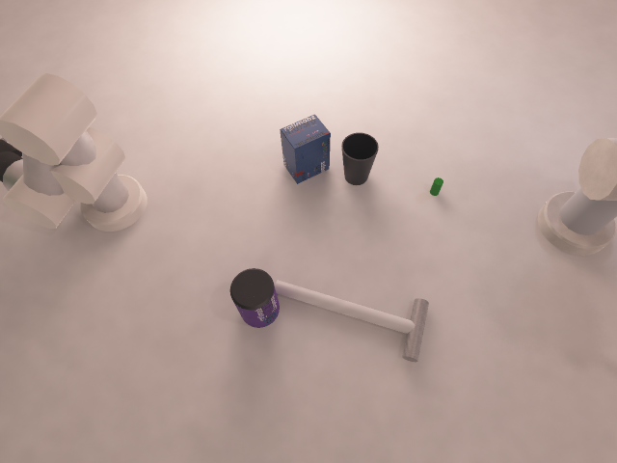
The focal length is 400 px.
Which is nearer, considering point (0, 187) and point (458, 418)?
point (458, 418)

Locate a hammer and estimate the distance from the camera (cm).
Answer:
[367,314], 72.4 cm

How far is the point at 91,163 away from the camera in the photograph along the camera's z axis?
0.724 m

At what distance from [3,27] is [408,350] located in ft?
4.887

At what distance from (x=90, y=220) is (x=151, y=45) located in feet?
2.030

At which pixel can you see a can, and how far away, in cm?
(255, 297), 65.6 cm

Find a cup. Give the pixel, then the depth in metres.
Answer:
(359, 150), 0.882 metres

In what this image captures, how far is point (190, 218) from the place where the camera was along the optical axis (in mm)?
866

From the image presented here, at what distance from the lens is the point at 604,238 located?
2.553 feet

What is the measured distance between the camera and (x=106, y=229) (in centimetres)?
84.0

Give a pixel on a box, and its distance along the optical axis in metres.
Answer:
(306, 148), 0.818 metres

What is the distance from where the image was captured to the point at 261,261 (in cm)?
81.0

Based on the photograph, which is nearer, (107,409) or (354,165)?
(107,409)

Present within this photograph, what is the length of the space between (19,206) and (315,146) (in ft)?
1.885

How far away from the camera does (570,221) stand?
78.0cm

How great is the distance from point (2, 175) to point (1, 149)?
0.261 feet

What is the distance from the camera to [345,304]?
0.734 metres

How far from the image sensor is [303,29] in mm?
1188

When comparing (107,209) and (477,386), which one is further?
(107,209)

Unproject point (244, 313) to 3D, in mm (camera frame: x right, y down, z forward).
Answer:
(-108, 137, 673)

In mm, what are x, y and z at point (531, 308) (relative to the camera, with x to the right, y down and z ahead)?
(419, 144, 749)
